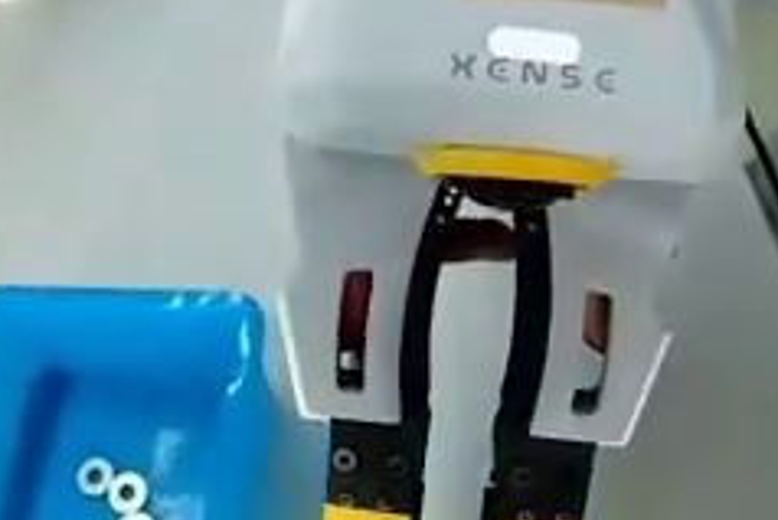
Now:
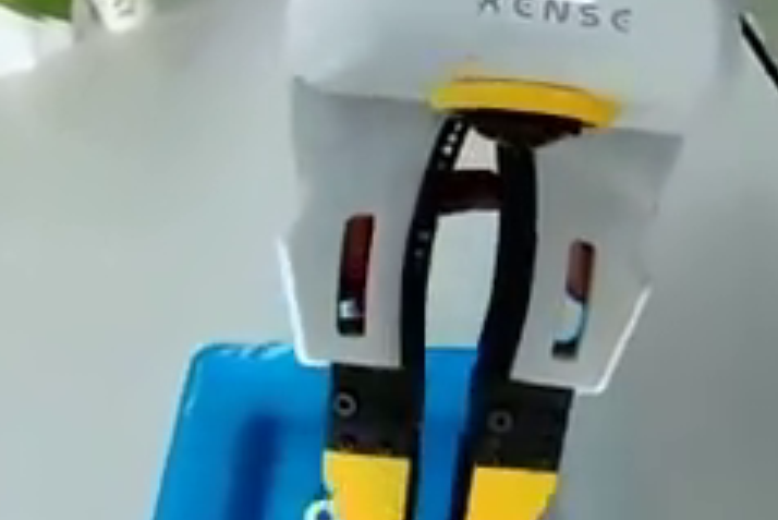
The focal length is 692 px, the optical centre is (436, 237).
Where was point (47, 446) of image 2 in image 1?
out of view
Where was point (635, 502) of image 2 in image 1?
[434, 482]
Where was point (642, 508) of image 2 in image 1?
[441, 490]
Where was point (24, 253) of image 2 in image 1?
out of view
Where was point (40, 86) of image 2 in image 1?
out of view
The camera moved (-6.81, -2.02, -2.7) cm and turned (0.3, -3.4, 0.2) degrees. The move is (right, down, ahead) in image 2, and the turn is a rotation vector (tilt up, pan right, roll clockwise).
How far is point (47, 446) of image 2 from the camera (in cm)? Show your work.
Same point in image 1: out of view, so can't triangulate
Estimated depth ≈ 28.4 cm
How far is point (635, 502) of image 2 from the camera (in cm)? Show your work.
Same point in image 1: (434, 482)
Lens distortion: too large to triangulate
Estimated depth ≈ 26.0 cm
